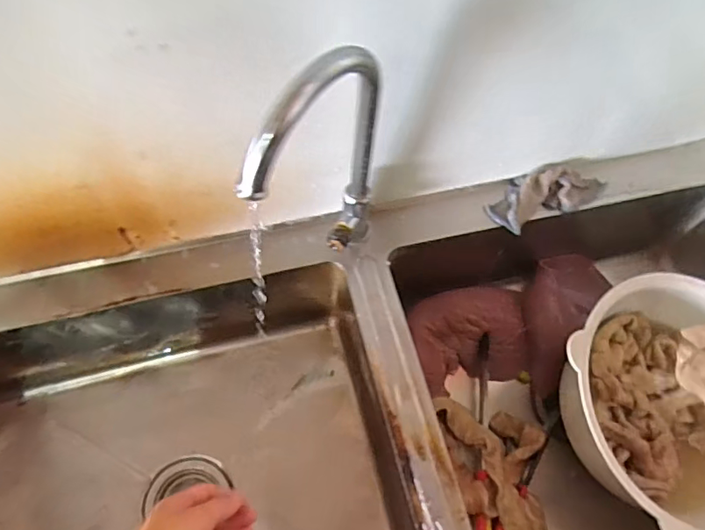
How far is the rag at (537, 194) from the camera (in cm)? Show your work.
Endpoints: (494, 222), (597, 178)
Physical size: about 14.2 cm
Size in the image = sqrt((597 - 494)^2 + (222 - 178)^2) = 112 px
Focal length: about 540 px
Distance from the camera = focal length * physical size / size in the image = 540 * 14.2 / 112 = 68.5 cm
